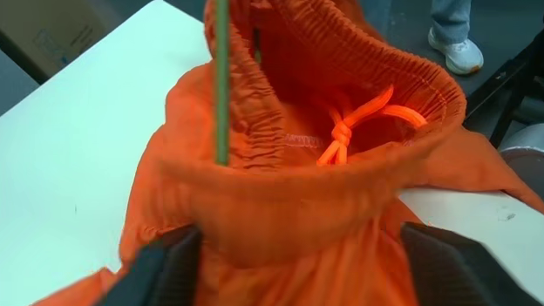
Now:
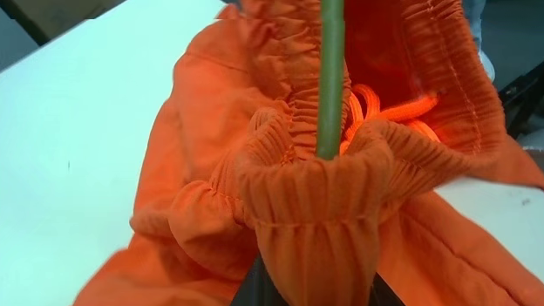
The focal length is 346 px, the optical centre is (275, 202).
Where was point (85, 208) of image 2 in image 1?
[87, 247]
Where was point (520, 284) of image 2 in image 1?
out of view
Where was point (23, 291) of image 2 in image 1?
out of view
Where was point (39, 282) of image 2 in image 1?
out of view
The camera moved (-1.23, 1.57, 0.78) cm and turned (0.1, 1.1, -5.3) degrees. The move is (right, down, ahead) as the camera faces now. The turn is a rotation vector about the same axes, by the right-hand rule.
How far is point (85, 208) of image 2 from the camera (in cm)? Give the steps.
Match in image 1: (87, 247)
Lens distortion: small
With the camera's turn undone = (87, 247) rotated by (-0.1, -1.1, 5.3) degrees = (75, 230)
Shift in y = 230 - 208 = 22 px
Pixels from centre = 230 - 202 = 28 px
Depth = (focal length * move down - pixels from centre * move ahead) / shift = (346 * 1.57 - 28 * 0.78) / 22 = (543.22 - 21.84) / 22 = 521.38 / 22 = 23.7 cm
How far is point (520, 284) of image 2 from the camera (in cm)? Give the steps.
Match in image 1: out of view, so can't triangulate
Depth by eye ≈ 10.1 cm
